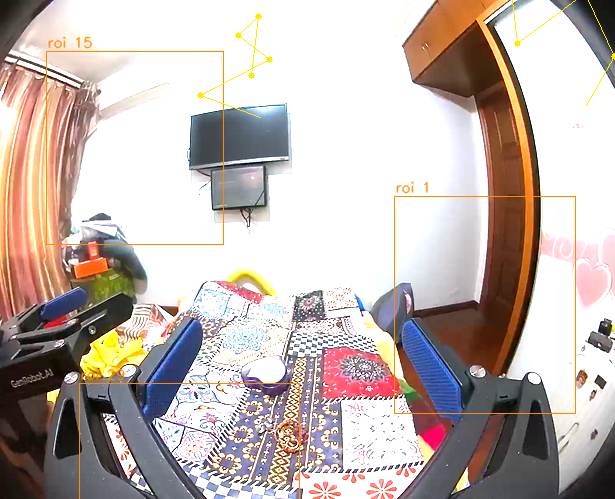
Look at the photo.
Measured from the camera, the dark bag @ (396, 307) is 1.49m away.
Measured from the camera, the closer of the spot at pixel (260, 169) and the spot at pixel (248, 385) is the spot at pixel (248, 385).
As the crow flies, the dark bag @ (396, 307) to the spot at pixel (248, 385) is 1.31m.
